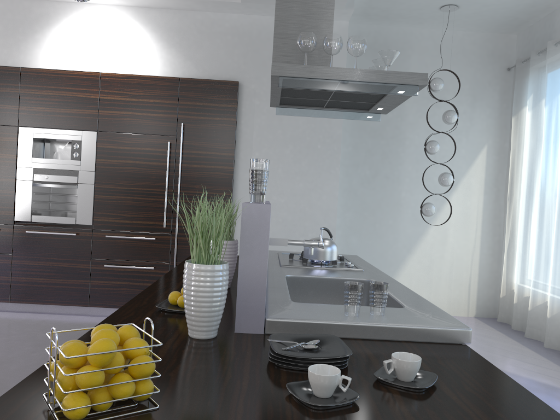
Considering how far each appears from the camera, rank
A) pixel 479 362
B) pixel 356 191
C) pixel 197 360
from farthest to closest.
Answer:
pixel 356 191 > pixel 479 362 > pixel 197 360

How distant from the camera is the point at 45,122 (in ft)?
16.1

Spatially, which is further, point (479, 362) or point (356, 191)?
point (356, 191)

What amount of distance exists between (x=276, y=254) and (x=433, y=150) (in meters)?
2.54

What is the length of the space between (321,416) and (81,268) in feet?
14.6

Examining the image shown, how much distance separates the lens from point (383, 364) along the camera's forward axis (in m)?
1.28

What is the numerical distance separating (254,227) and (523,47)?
5456 mm

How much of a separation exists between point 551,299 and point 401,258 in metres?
1.72

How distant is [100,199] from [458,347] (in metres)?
4.15

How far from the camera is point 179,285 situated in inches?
97.1

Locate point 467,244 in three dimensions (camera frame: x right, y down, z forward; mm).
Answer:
(2315, 429, 5995)

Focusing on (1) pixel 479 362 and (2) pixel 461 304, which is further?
(2) pixel 461 304

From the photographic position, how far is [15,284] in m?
4.95

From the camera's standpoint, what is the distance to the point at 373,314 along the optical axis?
1800mm

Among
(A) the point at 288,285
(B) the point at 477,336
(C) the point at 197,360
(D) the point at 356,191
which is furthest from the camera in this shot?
(D) the point at 356,191

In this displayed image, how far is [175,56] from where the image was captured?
197 inches

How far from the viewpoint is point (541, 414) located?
1.13 m

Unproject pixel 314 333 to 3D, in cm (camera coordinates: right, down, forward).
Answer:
(12, 43, 167)

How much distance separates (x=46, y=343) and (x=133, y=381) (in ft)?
11.6

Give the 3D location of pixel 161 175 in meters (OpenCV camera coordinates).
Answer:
(-1.21, -0.35, 4.96)

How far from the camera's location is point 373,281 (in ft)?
6.06

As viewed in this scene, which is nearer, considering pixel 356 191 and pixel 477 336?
pixel 477 336

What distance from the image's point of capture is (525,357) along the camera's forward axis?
4.46 meters
